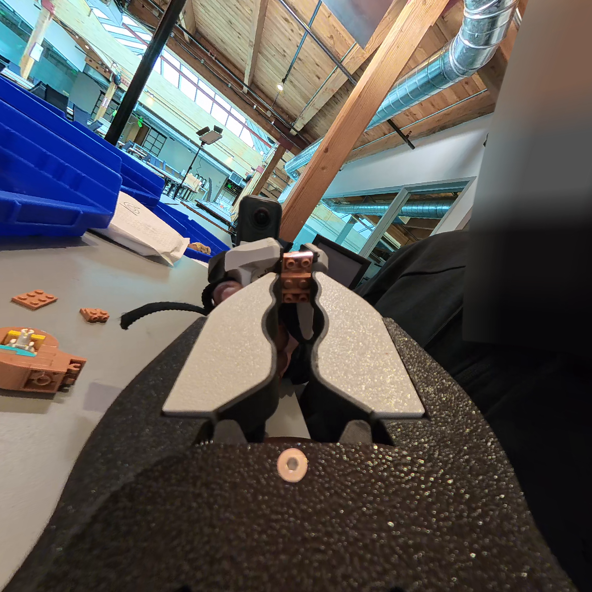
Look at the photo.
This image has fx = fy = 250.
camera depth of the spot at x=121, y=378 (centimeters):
19
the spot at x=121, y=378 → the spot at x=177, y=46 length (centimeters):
666
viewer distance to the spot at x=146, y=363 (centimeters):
22
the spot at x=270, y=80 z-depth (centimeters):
450
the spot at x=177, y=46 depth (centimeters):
453
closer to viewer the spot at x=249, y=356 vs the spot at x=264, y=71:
spot at x=249, y=356
